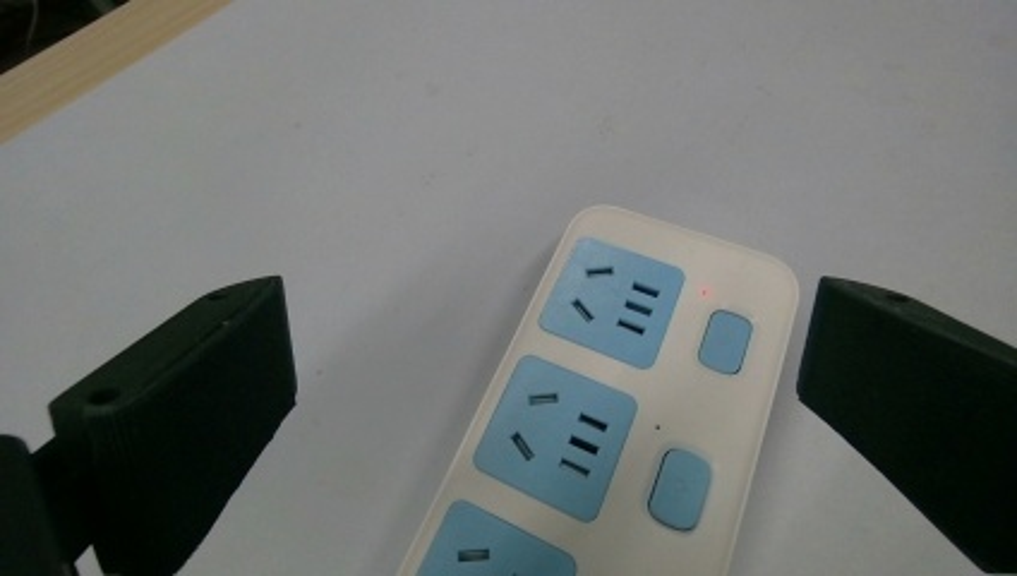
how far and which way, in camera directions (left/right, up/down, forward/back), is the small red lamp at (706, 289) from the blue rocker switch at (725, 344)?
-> left by 0.2 cm, up by 1.5 cm, forward by 0.8 cm
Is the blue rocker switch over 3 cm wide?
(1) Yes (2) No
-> (2) No
